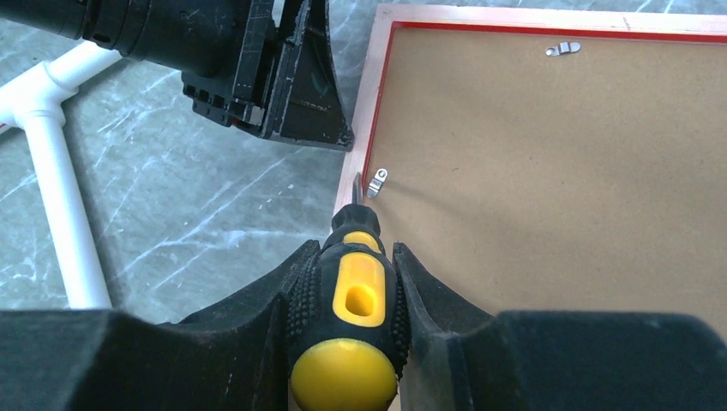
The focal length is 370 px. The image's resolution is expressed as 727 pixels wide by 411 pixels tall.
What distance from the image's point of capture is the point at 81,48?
0.330 metres

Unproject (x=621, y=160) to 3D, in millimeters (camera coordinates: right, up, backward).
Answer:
(165, 28, -242)

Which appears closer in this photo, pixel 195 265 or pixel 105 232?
pixel 195 265

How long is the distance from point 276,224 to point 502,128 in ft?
0.601

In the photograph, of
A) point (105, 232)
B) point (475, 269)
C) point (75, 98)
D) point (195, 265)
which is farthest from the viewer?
point (75, 98)

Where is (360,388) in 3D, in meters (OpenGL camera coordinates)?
(-0.002, -0.042, -0.084)

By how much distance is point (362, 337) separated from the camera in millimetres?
87

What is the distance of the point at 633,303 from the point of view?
22.6cm

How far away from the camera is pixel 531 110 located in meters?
0.260

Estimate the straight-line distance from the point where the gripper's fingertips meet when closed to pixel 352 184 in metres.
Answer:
0.122

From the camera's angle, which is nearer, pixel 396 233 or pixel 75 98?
pixel 396 233

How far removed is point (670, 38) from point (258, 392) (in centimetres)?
32.3

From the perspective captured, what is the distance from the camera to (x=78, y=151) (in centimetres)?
34.1

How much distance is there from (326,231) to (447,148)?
10.9 centimetres

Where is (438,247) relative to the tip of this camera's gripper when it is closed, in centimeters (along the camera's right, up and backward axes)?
(5.2, -1.1, -10.5)

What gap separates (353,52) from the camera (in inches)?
12.08

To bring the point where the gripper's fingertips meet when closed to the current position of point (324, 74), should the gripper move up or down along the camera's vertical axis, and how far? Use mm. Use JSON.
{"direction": "up", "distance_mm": 95}

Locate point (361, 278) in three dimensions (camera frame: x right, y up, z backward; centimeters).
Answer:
(-0.2, -2.0, -10.1)

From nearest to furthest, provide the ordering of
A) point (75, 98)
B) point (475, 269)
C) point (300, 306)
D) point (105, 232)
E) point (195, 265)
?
point (300, 306), point (475, 269), point (195, 265), point (105, 232), point (75, 98)

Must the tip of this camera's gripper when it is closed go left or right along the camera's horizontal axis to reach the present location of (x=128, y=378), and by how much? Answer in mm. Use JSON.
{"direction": "left", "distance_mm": 19}

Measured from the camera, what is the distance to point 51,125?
32.9 centimetres

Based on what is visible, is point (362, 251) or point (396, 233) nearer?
point (362, 251)

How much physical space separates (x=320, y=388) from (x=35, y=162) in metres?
0.375

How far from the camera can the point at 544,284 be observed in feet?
0.777

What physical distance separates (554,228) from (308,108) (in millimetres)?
174

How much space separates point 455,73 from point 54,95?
356 mm

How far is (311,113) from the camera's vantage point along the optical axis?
0.221 meters
